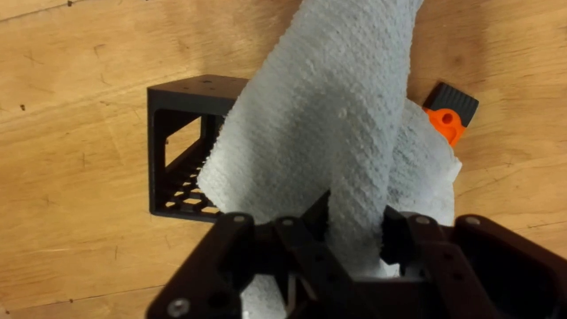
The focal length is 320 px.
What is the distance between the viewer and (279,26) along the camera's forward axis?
28.9 cm

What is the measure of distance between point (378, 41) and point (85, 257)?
15.37 inches

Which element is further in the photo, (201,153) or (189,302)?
(201,153)

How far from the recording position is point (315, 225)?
123mm

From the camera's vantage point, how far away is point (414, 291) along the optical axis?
0.089 metres

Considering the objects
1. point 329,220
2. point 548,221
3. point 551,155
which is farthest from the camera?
point 548,221

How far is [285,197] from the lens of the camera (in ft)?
0.515

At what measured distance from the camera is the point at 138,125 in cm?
32.2

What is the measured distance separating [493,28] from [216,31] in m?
0.243

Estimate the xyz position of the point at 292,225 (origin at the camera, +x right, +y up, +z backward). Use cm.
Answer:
(0.3, -2.4, -12.3)

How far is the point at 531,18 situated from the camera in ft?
0.916

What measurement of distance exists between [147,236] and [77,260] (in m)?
0.092

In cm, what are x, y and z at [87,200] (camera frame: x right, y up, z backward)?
(-21.3, -4.1, -35.0)

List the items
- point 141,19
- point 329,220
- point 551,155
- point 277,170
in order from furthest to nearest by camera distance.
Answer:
point 551,155 → point 141,19 → point 277,170 → point 329,220

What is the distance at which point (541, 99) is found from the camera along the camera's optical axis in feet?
0.982

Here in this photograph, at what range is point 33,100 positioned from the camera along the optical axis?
318 mm

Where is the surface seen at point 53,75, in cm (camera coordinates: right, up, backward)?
(-22.1, 8.2, -31.0)

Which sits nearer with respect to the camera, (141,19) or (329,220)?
(329,220)

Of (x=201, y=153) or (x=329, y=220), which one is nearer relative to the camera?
(x=329, y=220)

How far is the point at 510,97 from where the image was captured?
30.0cm

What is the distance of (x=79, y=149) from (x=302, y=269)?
325 mm

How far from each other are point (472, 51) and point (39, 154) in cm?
43.2

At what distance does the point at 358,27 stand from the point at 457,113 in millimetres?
193
